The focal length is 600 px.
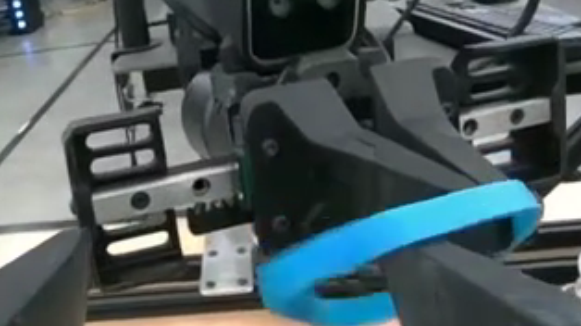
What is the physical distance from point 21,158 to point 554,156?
3.24 meters

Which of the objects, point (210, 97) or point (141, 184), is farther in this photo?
point (210, 97)

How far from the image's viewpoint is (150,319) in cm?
55.8

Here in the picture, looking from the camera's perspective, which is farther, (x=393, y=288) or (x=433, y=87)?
(x=433, y=87)

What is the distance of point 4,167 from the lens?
3.01 meters

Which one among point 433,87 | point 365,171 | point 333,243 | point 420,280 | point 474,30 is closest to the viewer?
point 420,280

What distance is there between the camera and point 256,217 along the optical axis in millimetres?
185

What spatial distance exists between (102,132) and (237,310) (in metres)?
0.40

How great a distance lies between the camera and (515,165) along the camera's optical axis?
0.24 m

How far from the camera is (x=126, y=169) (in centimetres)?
18.9

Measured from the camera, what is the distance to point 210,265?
593mm

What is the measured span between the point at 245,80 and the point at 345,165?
0.07 metres

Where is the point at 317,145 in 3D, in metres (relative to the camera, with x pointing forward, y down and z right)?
(0.174, -0.005, 0.007)

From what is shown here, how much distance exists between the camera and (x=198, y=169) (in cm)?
19.2

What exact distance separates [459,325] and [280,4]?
0.475ft

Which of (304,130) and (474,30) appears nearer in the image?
(304,130)

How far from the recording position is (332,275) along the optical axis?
0.12 metres

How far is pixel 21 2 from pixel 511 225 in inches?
237.48

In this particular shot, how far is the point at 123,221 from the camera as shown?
0.19 meters

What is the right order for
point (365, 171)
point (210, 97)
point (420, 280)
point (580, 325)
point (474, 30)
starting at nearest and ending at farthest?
point (580, 325)
point (420, 280)
point (365, 171)
point (210, 97)
point (474, 30)

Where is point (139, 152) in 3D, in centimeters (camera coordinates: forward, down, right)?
(19.9, -0.3, -5.1)

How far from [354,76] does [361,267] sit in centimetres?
9.8

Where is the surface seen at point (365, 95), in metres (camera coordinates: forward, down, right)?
(0.204, -0.022, 0.024)
